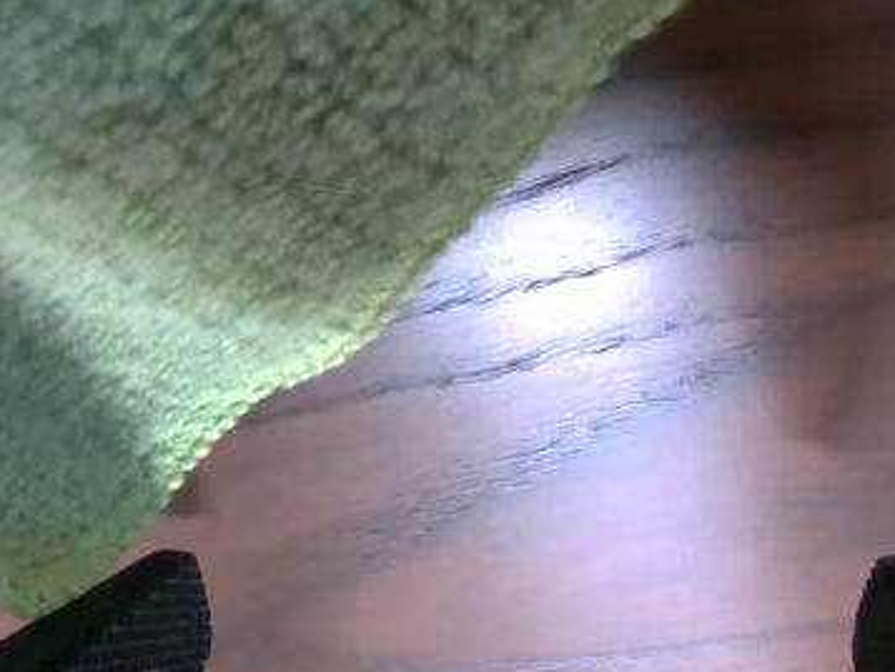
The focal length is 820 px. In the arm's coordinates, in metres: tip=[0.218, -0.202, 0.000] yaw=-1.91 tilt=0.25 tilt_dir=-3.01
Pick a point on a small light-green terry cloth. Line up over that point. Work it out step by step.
Small light-green terry cloth: at (134, 91)
Spot straight below the gripper: (504, 505)
Offset right in the picture ≈ -0.028 m
Offset up in the picture ≈ 0.059 m
Picture right, in the arm's axes = (cos(yaw), sin(yaw)) = (cos(-1.91), sin(-1.91)) = (-0.333, -0.943)
Picture up, in the arm's axes = (-sin(yaw), cos(yaw)) = (0.943, -0.333)
Move = offset right × picture right + offset up × picture up = -0.028 × (-0.333, -0.943) + 0.059 × (0.943, -0.333) = (0.065, 0.007) m
Target = tip + move = (0.218, -0.202) + (0.065, 0.007) = (0.283, -0.195) m
Length of the move = √(0.065² + 0.007²) = 0.065 m
Already lined up (within 0.02 m)? 0.065 ≥ 0.02, so no
